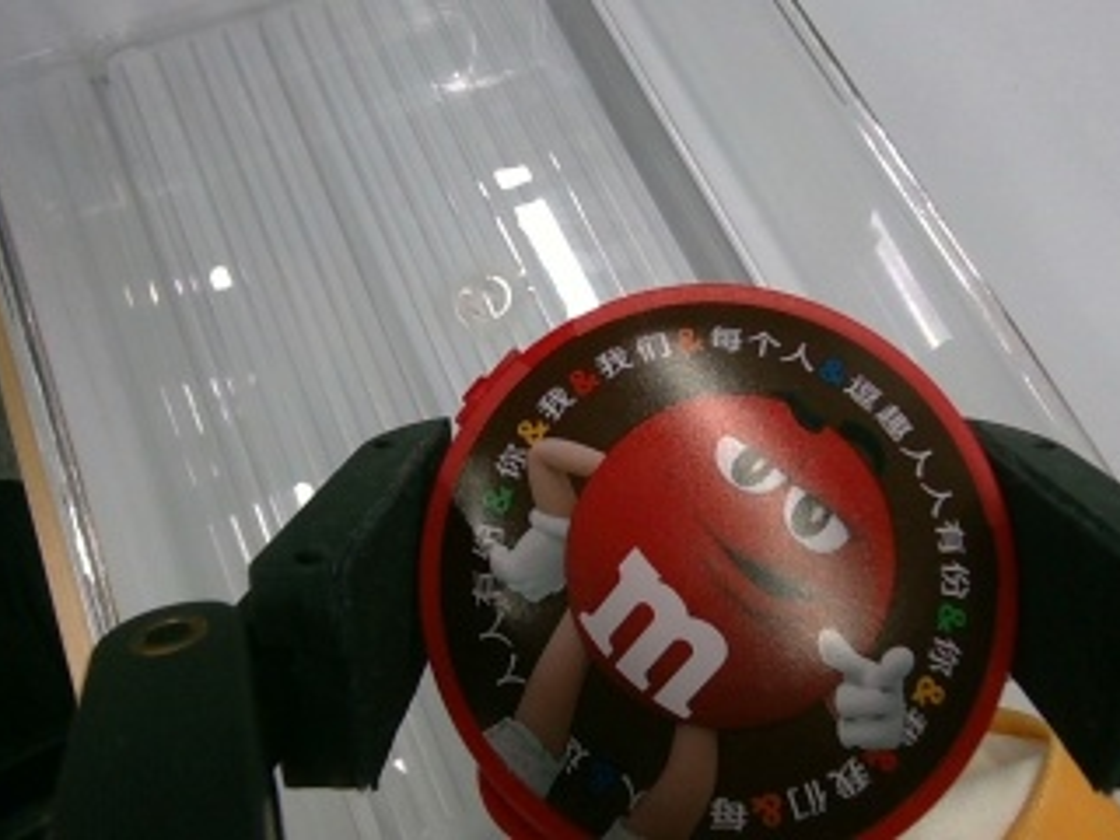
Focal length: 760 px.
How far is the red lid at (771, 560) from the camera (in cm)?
7.3
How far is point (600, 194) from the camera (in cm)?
22.4
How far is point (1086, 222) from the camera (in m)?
0.233
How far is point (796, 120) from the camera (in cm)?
23.7
